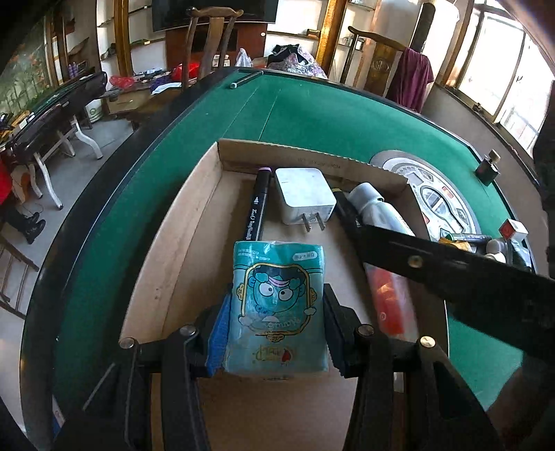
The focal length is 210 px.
What is the depth value of the point at (158, 197), in meters?
=> 0.186 meters
Does the camera see the point at (138, 189) from a shorter distance than the point at (198, 326)?
=> no
Depth of the point at (331, 236) from the viewer, in meters?
=> 0.176 meters
The point at (313, 236) and the point at (359, 123): which one is nearer to the camera?
=> the point at (313, 236)
Need depth of the point at (330, 55) from the camera. Measure in meters.
=> 1.417 meters
Please compute the straight-line distance between the point at (158, 197) and the point at (138, 189). Measure in meters.
=> 0.031 meters
